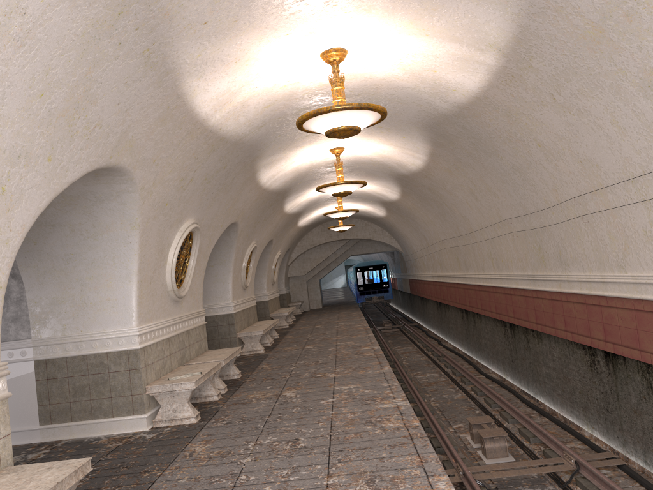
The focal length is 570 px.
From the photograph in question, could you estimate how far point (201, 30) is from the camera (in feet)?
15.6

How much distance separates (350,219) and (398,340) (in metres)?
6.59

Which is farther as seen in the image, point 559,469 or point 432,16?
point 559,469

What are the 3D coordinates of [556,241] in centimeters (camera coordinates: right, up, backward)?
(318, 5, -783)

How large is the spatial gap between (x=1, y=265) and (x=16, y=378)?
341 cm

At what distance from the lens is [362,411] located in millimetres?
6464

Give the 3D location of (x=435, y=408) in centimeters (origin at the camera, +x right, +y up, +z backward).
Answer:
(206, -308, -1070)

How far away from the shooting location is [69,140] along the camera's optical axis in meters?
4.40

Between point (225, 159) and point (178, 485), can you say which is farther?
point (225, 159)

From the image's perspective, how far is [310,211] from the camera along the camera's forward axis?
19.3m

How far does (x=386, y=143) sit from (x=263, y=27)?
553 cm

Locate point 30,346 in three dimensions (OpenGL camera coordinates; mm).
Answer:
(-3565, -1224, -6807)

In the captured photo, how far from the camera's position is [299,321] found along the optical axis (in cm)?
2065

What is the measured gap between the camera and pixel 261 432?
606cm

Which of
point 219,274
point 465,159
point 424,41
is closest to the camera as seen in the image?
point 424,41

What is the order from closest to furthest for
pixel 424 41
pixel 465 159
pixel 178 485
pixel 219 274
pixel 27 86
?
pixel 27 86, pixel 178 485, pixel 424 41, pixel 465 159, pixel 219 274

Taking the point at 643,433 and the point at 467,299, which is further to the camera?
the point at 467,299

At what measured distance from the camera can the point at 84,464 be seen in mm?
3896

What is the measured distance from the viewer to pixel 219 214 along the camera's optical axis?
986cm

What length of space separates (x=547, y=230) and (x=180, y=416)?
5537 millimetres

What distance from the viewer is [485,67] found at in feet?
19.6

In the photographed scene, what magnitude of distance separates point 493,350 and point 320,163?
5630mm

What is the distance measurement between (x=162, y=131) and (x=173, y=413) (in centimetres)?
339
